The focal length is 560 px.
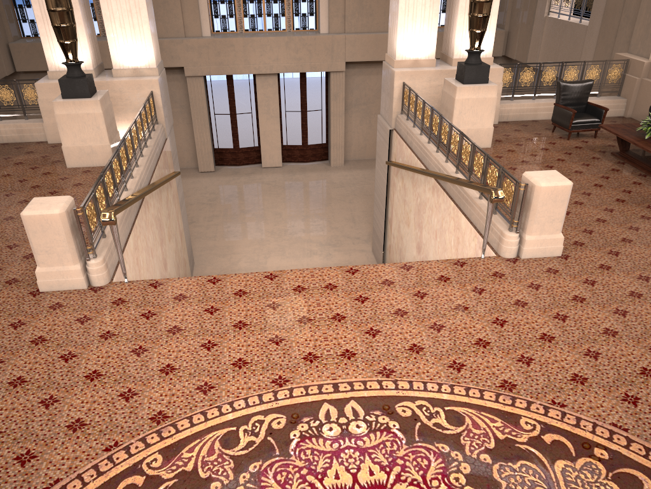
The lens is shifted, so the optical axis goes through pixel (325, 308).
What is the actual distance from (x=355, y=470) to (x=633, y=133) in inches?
286

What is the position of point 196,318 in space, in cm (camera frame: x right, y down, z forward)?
(-116, 8, 503)

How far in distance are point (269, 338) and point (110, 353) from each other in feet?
4.31

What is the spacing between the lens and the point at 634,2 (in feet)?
35.1

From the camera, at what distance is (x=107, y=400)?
4.13 meters

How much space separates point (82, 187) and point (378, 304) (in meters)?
4.90

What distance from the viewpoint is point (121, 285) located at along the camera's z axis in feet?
18.1

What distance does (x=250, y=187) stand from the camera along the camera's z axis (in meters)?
15.9

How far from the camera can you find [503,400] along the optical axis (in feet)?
13.5

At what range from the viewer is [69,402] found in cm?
411

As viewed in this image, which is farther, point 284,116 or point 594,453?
point 284,116

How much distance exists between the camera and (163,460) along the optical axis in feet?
12.0

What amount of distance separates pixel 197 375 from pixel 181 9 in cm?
1366

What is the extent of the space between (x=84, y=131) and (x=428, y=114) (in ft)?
16.7

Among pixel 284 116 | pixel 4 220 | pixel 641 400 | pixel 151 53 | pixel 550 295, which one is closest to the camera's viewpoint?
pixel 641 400

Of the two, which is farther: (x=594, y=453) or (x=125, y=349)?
(x=125, y=349)

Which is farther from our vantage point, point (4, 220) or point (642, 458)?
point (4, 220)

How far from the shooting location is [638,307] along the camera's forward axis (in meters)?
5.11

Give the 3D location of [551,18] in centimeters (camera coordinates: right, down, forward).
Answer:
(559, -718, 1386)

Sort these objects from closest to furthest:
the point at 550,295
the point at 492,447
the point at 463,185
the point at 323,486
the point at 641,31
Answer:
the point at 323,486, the point at 492,447, the point at 550,295, the point at 463,185, the point at 641,31

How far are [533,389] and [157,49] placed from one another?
8612 millimetres

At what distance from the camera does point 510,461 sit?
3.62 m

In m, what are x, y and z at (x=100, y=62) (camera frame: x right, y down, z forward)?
(-3.90, -4.26, 9.72)
